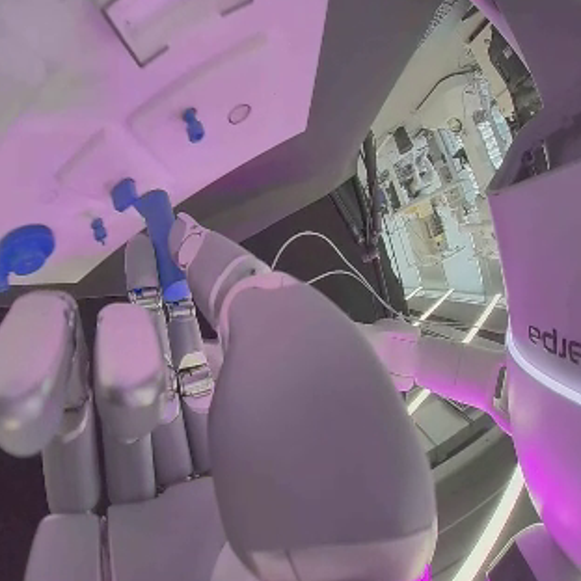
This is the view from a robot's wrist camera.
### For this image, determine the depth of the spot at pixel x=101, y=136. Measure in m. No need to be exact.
Roughly 0.14 m.

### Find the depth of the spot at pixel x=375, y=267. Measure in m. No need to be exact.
It's roughly 0.76 m from the lens.

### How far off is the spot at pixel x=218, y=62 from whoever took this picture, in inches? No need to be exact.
It's roughly 6 in from the lens.

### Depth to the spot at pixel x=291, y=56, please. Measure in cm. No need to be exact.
18 cm, roughly.

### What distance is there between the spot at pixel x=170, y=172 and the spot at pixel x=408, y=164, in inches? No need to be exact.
My estimate is 135 in.

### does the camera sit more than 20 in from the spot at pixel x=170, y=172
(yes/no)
No

